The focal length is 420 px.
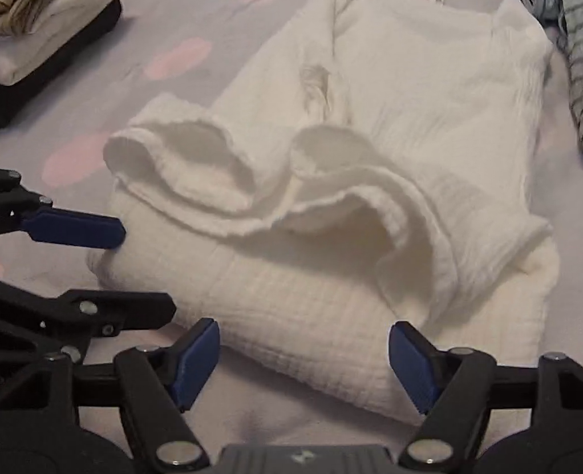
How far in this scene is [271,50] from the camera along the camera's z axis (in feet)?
1.189

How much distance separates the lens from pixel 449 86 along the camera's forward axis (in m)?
0.308

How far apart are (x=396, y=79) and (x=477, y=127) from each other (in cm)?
10.9

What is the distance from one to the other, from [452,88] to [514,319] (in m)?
0.203

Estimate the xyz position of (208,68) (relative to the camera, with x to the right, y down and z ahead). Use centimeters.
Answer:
(-8.2, -16.4, 39.2)

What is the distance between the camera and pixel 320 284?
192 mm

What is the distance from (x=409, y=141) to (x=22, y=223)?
238mm

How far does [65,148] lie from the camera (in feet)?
1.161

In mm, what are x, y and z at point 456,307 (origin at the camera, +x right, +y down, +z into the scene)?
(73, 32, 180)

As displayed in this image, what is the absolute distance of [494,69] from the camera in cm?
29.8

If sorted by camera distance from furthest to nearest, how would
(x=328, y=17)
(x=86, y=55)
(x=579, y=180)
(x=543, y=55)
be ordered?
(x=86, y=55)
(x=328, y=17)
(x=543, y=55)
(x=579, y=180)

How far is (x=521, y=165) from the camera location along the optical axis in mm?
244

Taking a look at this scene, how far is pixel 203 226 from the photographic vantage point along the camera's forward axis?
0.210 m

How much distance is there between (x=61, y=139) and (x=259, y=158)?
27.6cm

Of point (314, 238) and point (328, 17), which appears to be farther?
point (328, 17)

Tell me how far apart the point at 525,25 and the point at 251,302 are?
0.398 m

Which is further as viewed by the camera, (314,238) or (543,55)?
(543,55)

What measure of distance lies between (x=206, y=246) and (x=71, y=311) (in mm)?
82

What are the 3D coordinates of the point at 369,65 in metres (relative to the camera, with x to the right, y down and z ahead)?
(0.071, -0.158, 0.368)

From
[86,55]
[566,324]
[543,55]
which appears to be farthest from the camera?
[86,55]

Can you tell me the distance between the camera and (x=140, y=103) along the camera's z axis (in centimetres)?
37.4

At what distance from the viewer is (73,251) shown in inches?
11.15

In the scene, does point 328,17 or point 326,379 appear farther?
point 328,17
